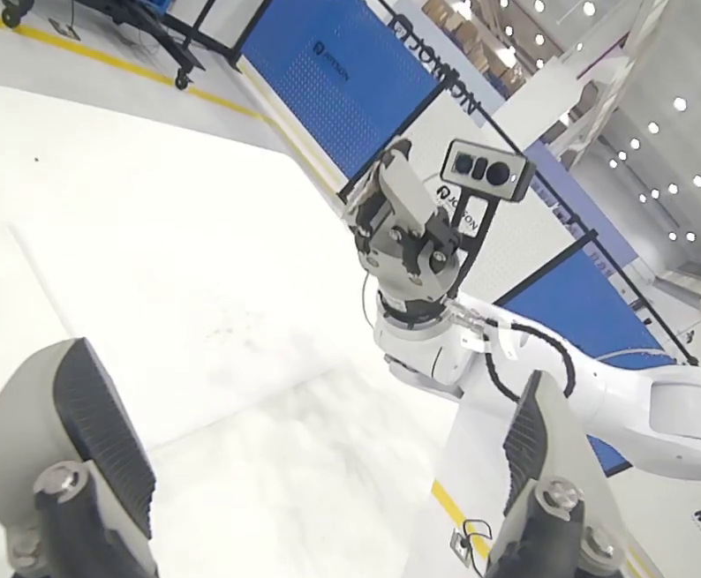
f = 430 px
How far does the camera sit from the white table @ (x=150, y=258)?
Around 0.39 metres.
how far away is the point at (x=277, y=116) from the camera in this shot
The depth is 3.32 metres.
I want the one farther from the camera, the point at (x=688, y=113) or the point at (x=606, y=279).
I'd go with the point at (x=688, y=113).
